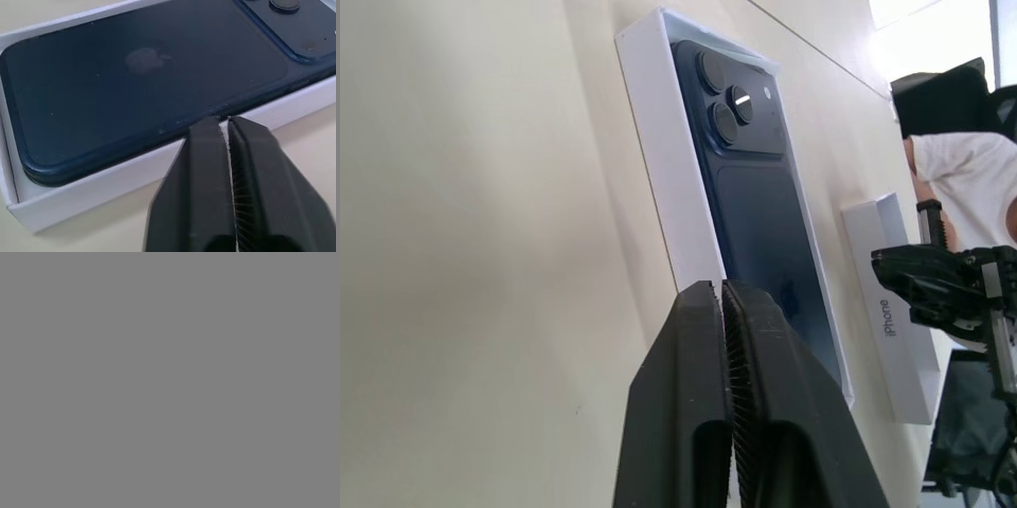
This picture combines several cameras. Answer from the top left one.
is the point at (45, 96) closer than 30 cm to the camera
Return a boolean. true
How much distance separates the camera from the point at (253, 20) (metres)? 0.181 m
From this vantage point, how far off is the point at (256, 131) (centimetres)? 8.2 cm
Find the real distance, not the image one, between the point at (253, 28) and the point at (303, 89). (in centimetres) 4.2 cm
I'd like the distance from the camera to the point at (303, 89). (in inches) 6.1 in
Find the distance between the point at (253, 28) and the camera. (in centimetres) 17.5 cm
